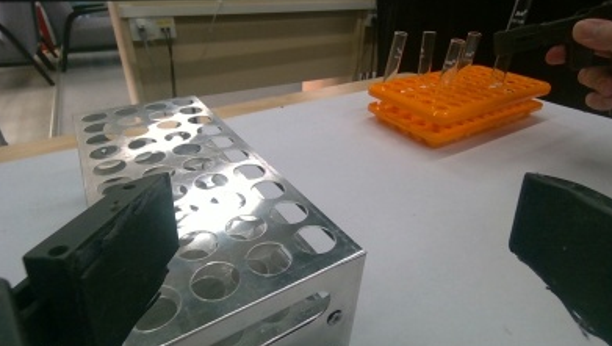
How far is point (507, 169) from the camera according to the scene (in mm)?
366

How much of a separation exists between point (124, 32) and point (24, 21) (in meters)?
2.241

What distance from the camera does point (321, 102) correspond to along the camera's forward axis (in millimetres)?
531

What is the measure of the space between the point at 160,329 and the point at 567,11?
1.310 m

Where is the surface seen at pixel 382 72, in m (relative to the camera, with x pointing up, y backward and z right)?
(0.482, -1.640, 0.369)

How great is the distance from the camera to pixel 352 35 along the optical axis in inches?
73.84

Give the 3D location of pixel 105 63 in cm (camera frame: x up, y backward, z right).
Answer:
(112.9, -349.7, -206.3)

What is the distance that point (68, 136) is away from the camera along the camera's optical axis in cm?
45.6

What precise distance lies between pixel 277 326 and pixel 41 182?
30.5cm

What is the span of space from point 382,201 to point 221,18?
4.769 ft

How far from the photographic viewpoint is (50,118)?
2210mm

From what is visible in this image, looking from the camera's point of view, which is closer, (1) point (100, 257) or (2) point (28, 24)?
(1) point (100, 257)

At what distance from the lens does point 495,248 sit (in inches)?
10.23

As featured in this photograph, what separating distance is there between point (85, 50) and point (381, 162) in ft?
13.243

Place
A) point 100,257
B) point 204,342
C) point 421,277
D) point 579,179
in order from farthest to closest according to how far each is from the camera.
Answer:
point 579,179, point 421,277, point 204,342, point 100,257

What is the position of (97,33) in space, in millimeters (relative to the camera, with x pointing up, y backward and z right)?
(1394, -3397, -2081)

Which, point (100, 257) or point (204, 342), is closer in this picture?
point (100, 257)

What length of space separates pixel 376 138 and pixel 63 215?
0.333 metres

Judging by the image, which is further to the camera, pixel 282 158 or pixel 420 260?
pixel 282 158

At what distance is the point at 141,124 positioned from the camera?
26.2 cm

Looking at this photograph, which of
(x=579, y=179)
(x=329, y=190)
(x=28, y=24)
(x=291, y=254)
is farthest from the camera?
(x=28, y=24)

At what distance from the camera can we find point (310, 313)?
0.495ft

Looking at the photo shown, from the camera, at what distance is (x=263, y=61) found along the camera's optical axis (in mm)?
1698
